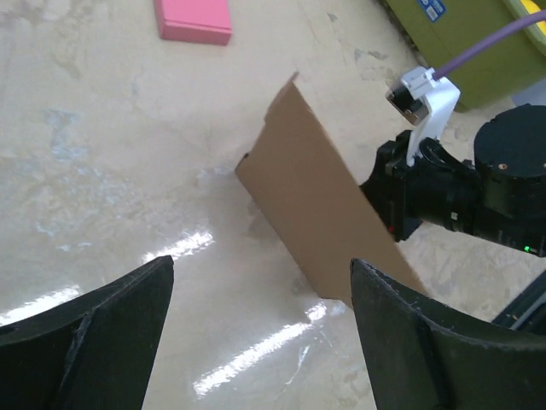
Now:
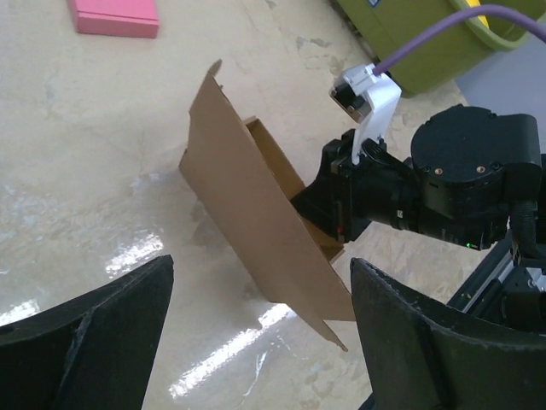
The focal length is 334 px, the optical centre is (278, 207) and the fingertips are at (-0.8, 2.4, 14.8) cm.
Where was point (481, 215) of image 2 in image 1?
[543, 216]
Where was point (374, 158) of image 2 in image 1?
[430, 159]
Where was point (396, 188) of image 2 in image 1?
[451, 189]
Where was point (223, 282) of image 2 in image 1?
[273, 274]
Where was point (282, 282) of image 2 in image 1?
[334, 276]
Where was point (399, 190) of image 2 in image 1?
[455, 191]
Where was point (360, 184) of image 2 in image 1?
[414, 185]
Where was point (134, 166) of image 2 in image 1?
[201, 160]
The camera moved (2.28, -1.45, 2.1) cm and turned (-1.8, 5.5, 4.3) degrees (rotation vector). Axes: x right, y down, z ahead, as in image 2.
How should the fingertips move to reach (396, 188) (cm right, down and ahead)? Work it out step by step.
In image 1: (451, 189)
Lens distortion: too large to triangulate
Estimated depth ≈ 27.8 cm
Right of the camera = (x − centre x) × depth / focal length = (396 − 278) × 27.8 / 334 = 9.8 cm
Down from the camera = (y − centre y) × depth / focal length = (188 − 207) × 27.8 / 334 = -1.6 cm
Offset = (right, down, depth) − fingertips = (9.8, -1.6, 27.8) − (-0.8, 2.4, 14.8) = (10.6, -4.0, 13.0) cm
Is that point where the fingertips would close? no
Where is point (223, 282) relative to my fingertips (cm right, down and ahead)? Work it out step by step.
In image 1: (273, 274)
Lens distortion: small
With the camera's turn undone = (273, 274) rotated by (1.8, -5.5, -4.3) degrees = (246, 265)
Shift in x = 246 − 223 = 23 px
Pixels from centre = 246 − 278 = -32 px
Depth = (focal length × move right − pixels from centre × move ahead) / shift = (334 × 2.28 − (-32) × 2.1) / 23 = (761.52 − (-67.2)) / 23 = 828.72 / 23 = 36.0 cm
Right of the camera = (x − centre x) × depth / focal length = (223 − 278) × 36.0 / 334 = -5.9 cm
Down from the camera = (y − centre y) × depth / focal length = (282 − 207) × 36.0 / 334 = 8.1 cm
Offset = (right, down, depth) − fingertips = (-5.9, 8.1, 36.0) − (-0.8, 2.4, 14.8) = (-5.1, 5.7, 21.2) cm
Is that point where the fingertips would close? no
